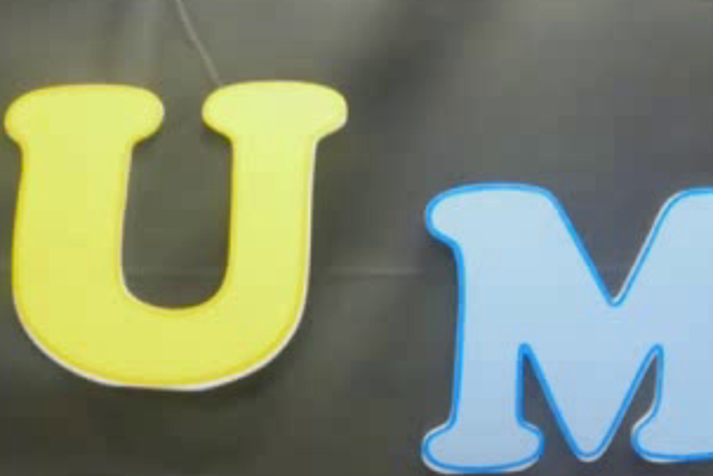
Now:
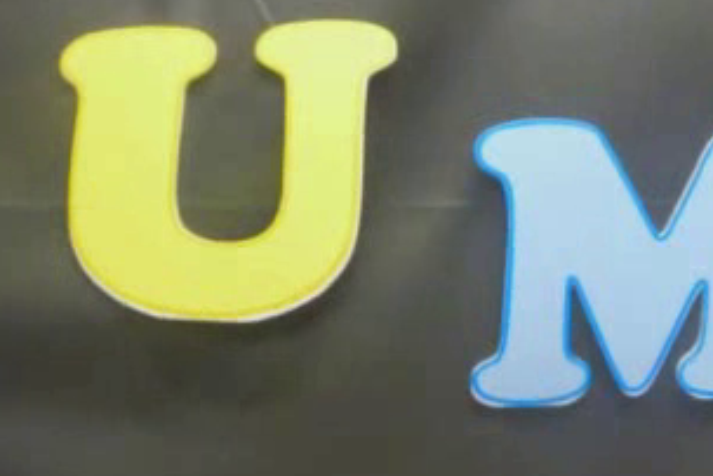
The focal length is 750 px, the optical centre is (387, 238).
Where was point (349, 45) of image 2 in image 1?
[298, 108]
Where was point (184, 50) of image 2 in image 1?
[131, 110]
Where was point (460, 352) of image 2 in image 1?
[410, 419]
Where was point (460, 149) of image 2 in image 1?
[410, 214]
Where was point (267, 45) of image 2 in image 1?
[214, 107]
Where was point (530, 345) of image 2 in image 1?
[482, 412]
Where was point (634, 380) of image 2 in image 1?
[588, 445]
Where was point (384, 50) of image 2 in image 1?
[333, 113]
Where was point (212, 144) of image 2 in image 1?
[158, 208]
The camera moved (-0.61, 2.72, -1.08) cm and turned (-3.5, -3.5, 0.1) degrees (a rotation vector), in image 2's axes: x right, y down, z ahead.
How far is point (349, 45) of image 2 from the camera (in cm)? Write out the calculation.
Match in image 1: (298, 108)
Lens distortion: too large to triangulate
Depth by eye ≈ 73.1 cm
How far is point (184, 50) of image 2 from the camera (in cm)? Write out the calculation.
Match in image 1: (131, 110)
Lens distortion: too large to triangulate
Depth by eye ≈ 73.5 cm
